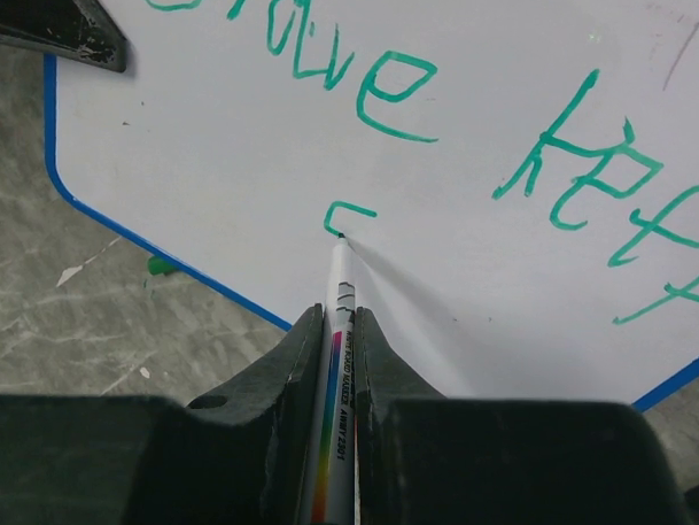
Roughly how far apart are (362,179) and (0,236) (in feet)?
0.961

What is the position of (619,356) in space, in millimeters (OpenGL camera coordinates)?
(110, -38, -181)

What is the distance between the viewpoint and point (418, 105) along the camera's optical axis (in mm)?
156

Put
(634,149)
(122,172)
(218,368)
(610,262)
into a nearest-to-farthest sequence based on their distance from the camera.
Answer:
(634,149) → (610,262) → (122,172) → (218,368)

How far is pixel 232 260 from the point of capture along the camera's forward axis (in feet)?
0.717

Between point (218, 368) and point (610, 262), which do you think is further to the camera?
point (218, 368)

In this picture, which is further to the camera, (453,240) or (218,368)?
(218,368)

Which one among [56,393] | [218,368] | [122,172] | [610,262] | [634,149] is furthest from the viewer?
[56,393]

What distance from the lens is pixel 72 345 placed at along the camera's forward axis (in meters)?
0.306

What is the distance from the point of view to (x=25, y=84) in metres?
0.316

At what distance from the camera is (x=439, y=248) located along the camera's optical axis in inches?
7.16

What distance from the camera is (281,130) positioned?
0.177 metres

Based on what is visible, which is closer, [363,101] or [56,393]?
[363,101]

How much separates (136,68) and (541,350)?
20.5 cm

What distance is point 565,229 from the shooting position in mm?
162

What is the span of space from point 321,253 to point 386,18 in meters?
0.096

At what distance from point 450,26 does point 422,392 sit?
11.6cm

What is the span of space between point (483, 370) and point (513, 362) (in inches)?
0.57

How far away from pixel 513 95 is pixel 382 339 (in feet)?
0.300

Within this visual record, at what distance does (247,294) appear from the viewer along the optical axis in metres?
0.228

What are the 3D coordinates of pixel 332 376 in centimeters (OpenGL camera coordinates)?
(-0.4, -2.8, -11.0)

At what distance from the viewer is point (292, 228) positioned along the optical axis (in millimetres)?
199

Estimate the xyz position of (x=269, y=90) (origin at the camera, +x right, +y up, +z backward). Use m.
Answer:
(-0.030, 0.065, -0.170)
